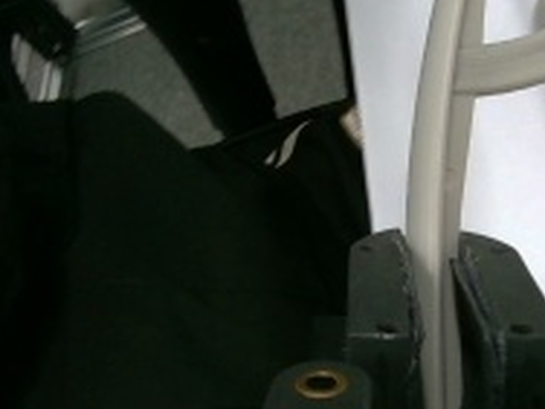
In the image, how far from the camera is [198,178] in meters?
0.334

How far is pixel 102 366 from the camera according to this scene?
278 mm

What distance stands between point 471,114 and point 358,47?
6.70 inches

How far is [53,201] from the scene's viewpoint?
339mm

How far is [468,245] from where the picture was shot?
10.7 cm

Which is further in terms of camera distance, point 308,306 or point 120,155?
point 120,155

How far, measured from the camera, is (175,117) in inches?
54.78

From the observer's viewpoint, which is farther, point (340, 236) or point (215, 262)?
point (340, 236)

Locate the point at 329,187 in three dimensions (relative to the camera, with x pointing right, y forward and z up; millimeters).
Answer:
(34, 369, 10)

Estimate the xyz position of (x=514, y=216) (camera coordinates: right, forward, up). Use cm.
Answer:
(8.5, 21.2, -0.4)

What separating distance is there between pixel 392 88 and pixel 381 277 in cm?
18.2

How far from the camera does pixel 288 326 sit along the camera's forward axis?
0.281 metres

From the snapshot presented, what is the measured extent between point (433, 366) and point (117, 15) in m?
1.691

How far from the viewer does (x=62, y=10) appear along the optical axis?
1789mm

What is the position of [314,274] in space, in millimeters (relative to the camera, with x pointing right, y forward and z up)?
(21, 306, -34)

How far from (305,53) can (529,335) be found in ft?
4.175

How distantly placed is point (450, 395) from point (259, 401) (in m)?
0.178

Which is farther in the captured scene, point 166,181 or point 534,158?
point 166,181

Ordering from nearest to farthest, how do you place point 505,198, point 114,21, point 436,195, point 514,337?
point 514,337, point 436,195, point 505,198, point 114,21

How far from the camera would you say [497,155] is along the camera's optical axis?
22.7cm

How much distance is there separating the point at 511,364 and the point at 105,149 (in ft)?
1.026

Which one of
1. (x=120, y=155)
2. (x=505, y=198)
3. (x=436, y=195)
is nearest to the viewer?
(x=436, y=195)

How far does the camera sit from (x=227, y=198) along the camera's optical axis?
32.4 centimetres
